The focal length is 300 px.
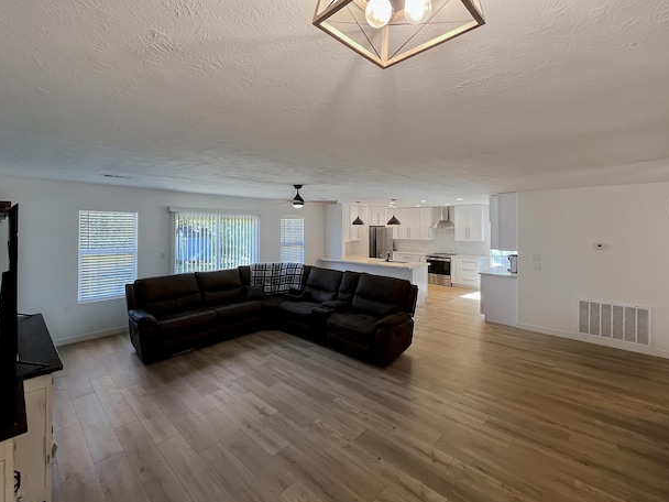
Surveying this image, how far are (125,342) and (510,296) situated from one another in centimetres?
646

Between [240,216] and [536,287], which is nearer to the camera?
[536,287]

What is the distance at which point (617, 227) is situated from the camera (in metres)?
4.43

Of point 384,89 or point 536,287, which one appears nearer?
point 384,89

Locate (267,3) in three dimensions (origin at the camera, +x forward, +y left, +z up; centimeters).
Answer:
(94, 21, 77)

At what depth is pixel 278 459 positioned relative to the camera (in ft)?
7.30

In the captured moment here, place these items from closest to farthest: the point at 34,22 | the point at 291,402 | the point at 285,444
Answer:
the point at 34,22
the point at 285,444
the point at 291,402

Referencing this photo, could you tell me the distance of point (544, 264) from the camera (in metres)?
5.09

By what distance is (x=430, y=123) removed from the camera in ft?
6.44

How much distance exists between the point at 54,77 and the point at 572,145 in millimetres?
3352

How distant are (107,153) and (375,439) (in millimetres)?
3420

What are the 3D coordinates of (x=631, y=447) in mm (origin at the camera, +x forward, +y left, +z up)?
(2392, -2352, -1562)

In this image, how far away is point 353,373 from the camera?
11.8 feet

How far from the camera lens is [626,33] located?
1.07m

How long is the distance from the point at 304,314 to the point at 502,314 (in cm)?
368

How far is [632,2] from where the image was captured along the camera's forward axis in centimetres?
92

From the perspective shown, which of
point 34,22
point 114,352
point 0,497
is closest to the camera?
point 34,22

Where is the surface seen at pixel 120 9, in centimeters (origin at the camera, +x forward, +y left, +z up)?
(95, 68, 76)

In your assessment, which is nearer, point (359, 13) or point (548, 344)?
point (359, 13)

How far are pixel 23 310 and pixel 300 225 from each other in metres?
5.31

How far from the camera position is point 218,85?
1455 millimetres

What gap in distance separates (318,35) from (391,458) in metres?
2.65

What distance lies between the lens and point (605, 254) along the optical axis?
4.54 m
